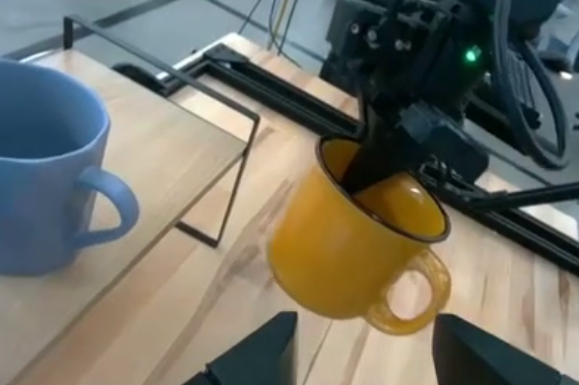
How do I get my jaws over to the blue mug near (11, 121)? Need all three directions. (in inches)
It's 7.4 inches to the left, 1.3 inches up and 7.1 inches forward.
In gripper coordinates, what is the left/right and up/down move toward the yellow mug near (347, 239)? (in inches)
The in-plane displacement from the gripper axis to the yellow mug near (347, 239) amounts to 0.2 inches to the right and 1.8 inches down.
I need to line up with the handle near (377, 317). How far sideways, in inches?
It comes to 1.1 inches to the right.
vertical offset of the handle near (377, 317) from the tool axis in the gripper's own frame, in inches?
The up/down offset of the handle near (377, 317) from the tool axis, in the tool frame, is 4.6 inches down.
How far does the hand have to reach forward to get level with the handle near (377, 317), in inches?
It's 8.9 inches.
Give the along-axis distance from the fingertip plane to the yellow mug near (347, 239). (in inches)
Estimated 8.0 inches.
